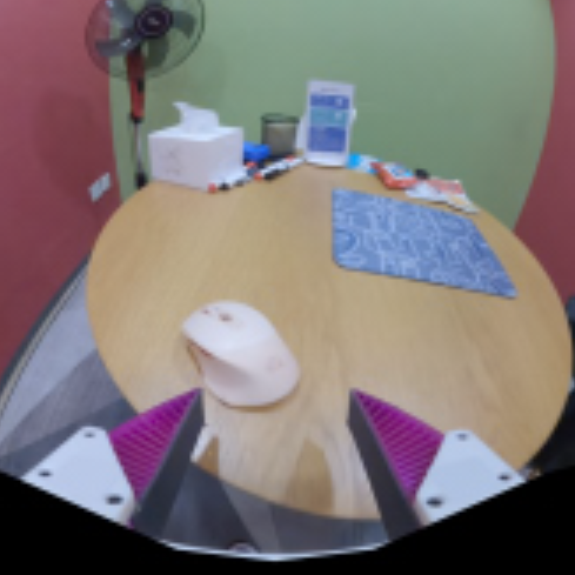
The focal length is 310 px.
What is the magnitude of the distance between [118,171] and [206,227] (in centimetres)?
149.4

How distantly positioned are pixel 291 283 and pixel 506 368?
0.892ft

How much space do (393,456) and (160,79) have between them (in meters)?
1.64

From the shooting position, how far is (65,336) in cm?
106.2

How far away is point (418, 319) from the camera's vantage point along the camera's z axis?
12.68 inches

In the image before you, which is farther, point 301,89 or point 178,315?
point 301,89

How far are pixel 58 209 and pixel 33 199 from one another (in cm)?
18.1

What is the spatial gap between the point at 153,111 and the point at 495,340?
1.64 meters

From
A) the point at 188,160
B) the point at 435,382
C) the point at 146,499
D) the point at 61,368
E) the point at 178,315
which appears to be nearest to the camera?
the point at 146,499

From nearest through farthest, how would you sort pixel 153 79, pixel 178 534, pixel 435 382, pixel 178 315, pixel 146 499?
pixel 146 499
pixel 435 382
pixel 178 315
pixel 178 534
pixel 153 79

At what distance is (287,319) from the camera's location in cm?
30.5

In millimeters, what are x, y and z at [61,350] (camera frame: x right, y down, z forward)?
(-930, 270, 1004)

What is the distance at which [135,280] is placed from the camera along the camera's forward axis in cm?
32.1

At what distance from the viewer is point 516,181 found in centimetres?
132.6

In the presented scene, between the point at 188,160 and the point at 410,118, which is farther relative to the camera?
the point at 410,118

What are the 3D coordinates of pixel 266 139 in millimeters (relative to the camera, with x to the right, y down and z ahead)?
(-45, -327, 627)

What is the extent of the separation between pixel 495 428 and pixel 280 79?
1454 mm

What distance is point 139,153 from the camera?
3.564 ft

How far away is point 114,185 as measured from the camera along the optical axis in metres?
1.50

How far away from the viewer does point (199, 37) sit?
81.3cm

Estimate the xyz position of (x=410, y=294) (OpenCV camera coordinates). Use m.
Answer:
(0.150, 0.009, 0.354)

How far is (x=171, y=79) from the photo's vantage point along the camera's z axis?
115.7cm

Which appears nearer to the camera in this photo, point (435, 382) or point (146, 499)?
point (146, 499)
